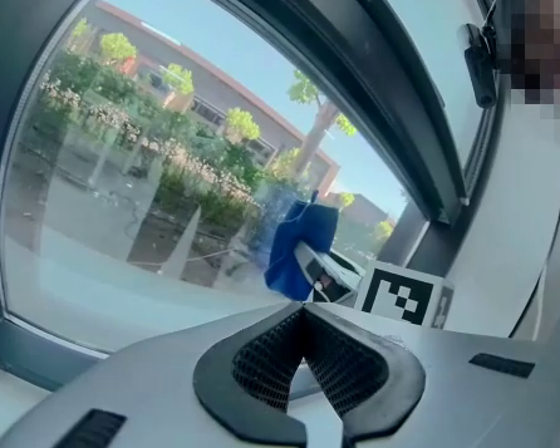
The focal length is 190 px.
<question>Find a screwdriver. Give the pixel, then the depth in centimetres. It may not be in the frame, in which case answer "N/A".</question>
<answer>N/A</answer>
<question>cloth visible?</question>
<answer>yes</answer>
